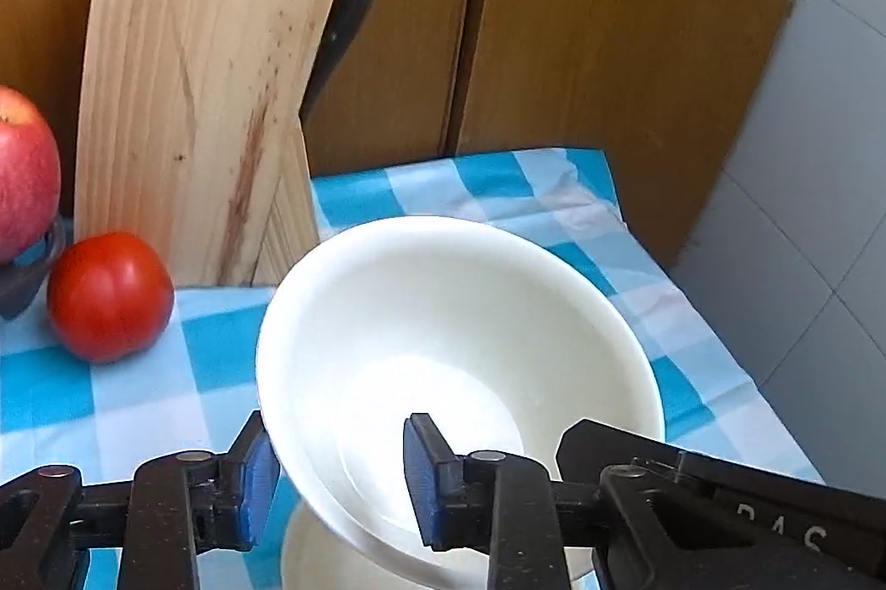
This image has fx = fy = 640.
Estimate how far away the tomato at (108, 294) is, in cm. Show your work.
True size ≈ 6.3 cm
Endpoints: (87, 239), (131, 353)
Apparent size = √((131 − 87)² + (353 − 239)²) = 122 px
Depth = focal length × true size / apparent size = 640 × 6.3 / 122 = 33.0 cm
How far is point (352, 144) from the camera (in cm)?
45.3
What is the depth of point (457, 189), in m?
0.465
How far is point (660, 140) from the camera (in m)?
0.552
